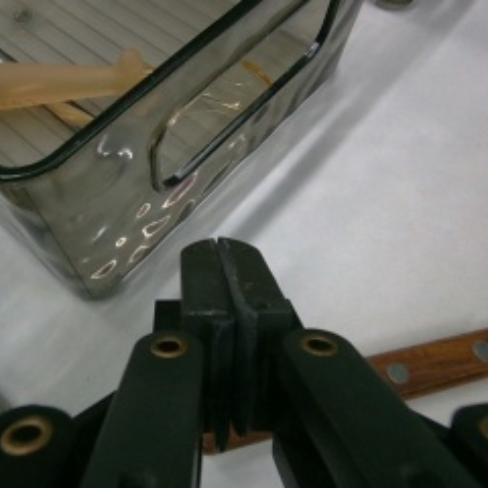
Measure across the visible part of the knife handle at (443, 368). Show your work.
True size ≈ 1.3 cm
Endpoints: (437, 339), (448, 385)
Apparent size = √((448 − 437)² + (385 − 339)²) = 47 px
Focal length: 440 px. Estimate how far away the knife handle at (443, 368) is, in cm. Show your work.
Depth = focal length × true size / apparent size = 440 × 1.3 / 47 = 12.2 cm
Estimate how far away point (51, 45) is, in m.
0.199
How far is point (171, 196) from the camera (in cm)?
13.6
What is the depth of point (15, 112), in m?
0.181
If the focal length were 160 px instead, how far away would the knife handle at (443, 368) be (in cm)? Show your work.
Depth = focal length × true size / apparent size = 160 × 1.3 / 47 = 4.4 cm
